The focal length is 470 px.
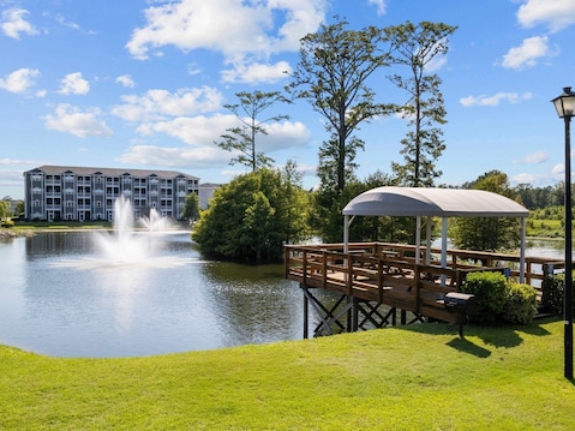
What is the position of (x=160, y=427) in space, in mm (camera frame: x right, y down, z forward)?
(-1533, 2563, 5710)

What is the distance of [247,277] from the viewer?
29.6 metres

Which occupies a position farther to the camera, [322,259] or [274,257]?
[274,257]

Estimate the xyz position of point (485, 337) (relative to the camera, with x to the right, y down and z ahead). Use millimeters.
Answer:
(3883, 2400, 9187)

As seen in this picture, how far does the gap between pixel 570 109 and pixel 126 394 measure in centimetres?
781

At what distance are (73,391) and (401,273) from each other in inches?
353

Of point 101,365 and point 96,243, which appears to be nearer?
point 101,365

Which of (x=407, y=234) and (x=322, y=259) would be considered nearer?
(x=322, y=259)

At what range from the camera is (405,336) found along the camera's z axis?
31.2 feet

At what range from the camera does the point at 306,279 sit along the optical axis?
15.0 m

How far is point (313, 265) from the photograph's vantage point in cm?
1474

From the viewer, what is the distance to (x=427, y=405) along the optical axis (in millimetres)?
6313

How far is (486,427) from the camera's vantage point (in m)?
5.72

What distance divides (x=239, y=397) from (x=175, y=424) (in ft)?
3.42

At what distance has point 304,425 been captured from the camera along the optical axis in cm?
577

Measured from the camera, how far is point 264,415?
19.8 feet

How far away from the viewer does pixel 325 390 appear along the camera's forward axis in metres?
6.79

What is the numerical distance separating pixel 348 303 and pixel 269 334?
382 centimetres

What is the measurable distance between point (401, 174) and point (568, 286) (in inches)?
1023

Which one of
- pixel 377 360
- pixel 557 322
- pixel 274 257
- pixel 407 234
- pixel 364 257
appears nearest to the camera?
pixel 377 360

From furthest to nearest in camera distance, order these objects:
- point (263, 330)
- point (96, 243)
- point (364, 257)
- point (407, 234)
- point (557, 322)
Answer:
point (96, 243)
point (407, 234)
point (263, 330)
point (364, 257)
point (557, 322)

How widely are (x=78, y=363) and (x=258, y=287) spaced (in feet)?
57.6

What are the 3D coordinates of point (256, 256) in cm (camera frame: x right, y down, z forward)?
(-274, 360, 4161)
